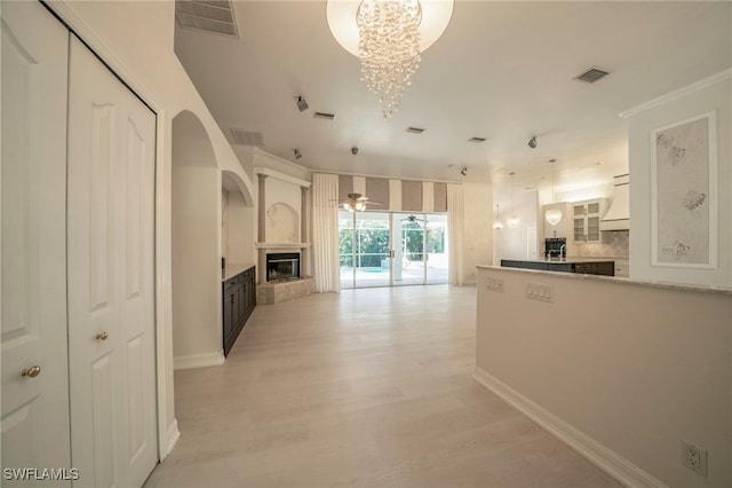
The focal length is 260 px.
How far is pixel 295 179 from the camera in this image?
6621mm

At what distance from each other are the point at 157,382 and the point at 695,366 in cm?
294

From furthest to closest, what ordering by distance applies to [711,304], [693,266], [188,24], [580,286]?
[693,266], [188,24], [580,286], [711,304]

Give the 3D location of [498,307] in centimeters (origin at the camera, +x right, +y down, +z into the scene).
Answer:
(122, 59, 240)

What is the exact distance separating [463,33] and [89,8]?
267 cm

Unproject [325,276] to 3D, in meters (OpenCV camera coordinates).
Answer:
(-1.15, 0.92, 7.36)

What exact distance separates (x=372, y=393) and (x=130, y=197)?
229cm

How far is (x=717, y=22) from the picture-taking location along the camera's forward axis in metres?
2.30

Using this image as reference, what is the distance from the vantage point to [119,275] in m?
1.30

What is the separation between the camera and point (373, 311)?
17.6 ft

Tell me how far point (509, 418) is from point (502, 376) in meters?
0.37

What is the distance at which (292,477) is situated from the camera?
1521 millimetres

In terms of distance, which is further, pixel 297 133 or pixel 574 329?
pixel 297 133

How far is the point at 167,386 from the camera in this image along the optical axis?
1742 mm

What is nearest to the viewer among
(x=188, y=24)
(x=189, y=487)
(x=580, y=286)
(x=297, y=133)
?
(x=189, y=487)

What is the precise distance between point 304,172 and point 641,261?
6863 mm

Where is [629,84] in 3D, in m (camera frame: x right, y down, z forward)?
(3.21, -1.94, 3.16)

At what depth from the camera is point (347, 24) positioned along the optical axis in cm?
185

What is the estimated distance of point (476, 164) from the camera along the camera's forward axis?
6.66 metres

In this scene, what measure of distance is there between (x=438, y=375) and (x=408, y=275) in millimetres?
6916

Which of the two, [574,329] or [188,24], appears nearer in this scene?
[574,329]

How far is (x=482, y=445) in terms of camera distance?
1750 mm

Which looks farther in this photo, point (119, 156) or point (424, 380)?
point (424, 380)
